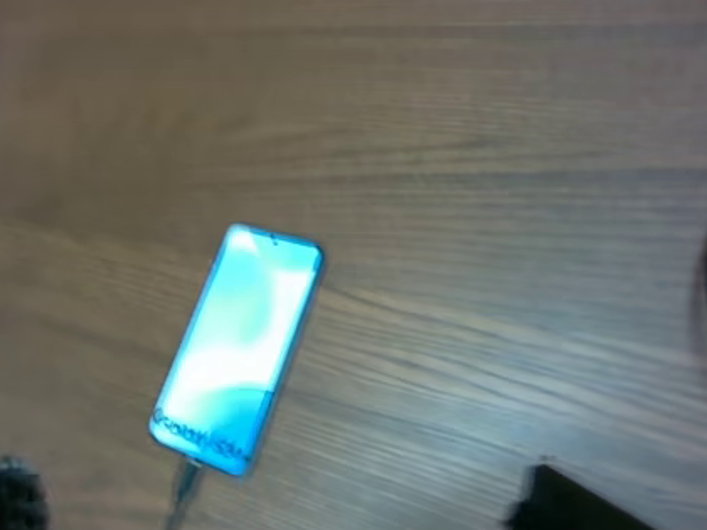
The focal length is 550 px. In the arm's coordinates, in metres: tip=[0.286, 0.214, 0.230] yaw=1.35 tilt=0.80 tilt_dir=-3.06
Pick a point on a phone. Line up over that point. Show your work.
Phone: pixel (219, 391)
Going straight down, the gripper lands at: (410, 479)
Error right in the image ~ -0.119 m
Error up in the image ~ 0.054 m
Image right, in the arm's axes = (cos(yaw), sin(yaw)) = (cos(1.35), sin(1.35)) = (0.219, 0.976)
Image up, in the arm's axes = (-sin(yaw), cos(yaw)) = (-0.976, 0.219)
Move = error right * image right + error up * image up = -0.119 * (0.219, 0.976) + 0.054 * (-0.976, 0.219) = (-0.079, -0.104) m
Target = tip + move = (0.286, 0.214) + (-0.079, -0.104) = (0.207, 0.110) m
Distance to move = sqrt((-0.079)**2 + (-0.104)**2) = 0.131 m
Lined up before the move (within 0.02 m)? 0.131 >= 0.02, so no
